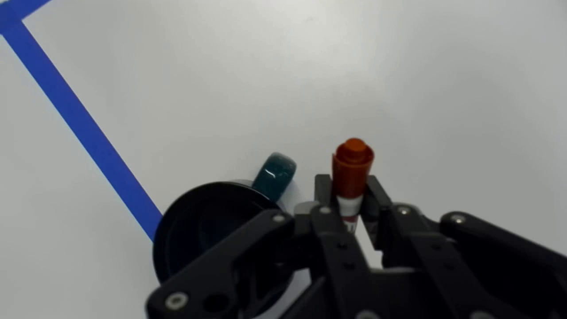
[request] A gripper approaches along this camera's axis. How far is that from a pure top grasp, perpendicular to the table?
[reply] 1°
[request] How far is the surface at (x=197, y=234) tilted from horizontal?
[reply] 82°
